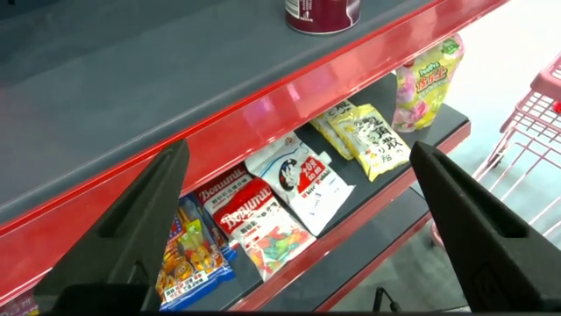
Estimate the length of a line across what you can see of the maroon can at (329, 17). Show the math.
Real span ~ 6.1 cm
Edges: (286, 17), (358, 17)
Span in pixels = 358 - 286 = 72 px
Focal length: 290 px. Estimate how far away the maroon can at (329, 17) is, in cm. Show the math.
Depth = focal length * real span / span in pixels = 290 * 6.1 / 72 = 24.6 cm
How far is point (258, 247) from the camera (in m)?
0.545
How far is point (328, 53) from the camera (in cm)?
22.5
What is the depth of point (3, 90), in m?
0.237
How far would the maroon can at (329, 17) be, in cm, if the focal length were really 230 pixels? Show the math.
Depth = focal length * real span / span in pixels = 230 * 6.1 / 72 = 19.5 cm
